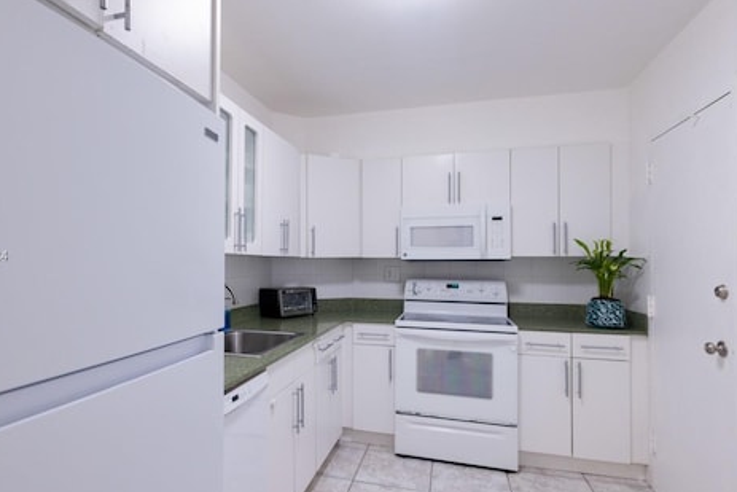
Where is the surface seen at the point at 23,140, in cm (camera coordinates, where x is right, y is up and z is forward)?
(-47, 14, 51)

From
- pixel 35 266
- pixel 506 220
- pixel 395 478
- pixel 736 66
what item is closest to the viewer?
pixel 35 266

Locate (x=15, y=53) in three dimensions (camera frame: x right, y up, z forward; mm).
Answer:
(-470, 256, 501)

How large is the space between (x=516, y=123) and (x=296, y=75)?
5.32ft

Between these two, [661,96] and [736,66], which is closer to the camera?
[736,66]

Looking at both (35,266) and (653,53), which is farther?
(653,53)

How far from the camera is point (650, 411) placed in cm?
256

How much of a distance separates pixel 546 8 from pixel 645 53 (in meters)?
0.86

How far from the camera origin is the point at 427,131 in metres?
3.30

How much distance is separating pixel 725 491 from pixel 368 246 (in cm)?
216

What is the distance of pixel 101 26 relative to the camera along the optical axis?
0.67 meters

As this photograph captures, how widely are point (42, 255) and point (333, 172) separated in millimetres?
2629

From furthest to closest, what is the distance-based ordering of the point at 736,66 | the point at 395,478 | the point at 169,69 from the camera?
the point at 395,478 > the point at 736,66 > the point at 169,69

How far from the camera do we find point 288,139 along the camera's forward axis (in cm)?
335

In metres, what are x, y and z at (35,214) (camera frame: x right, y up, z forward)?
(-0.46, 0.04, 0.52)

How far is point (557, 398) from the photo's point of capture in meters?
2.65

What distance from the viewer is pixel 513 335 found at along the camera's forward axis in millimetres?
2609

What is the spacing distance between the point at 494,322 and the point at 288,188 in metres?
1.60

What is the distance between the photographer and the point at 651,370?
2.55 metres

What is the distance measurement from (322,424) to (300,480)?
1.32 ft

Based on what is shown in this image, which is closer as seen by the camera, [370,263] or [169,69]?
[169,69]

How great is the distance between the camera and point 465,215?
2.92 meters

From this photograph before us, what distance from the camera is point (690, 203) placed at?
7.16 feet
